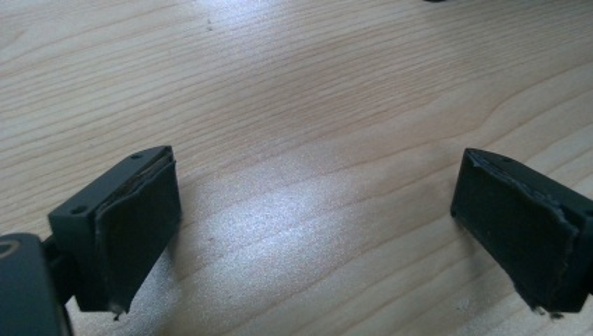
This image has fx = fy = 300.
Q: how much further back is the point at x=58, y=83 compared to the point at x=520, y=258
In cm, please. No need to be exact.
A: about 5 centimetres
Q: Can you tell if the point at x=509, y=94 is more than 20 centimetres away from the camera? Return a boolean.
A: false
Q: The point at x=225, y=66 and the point at x=406, y=244: which of them is farther from the lens?
A: the point at x=225, y=66
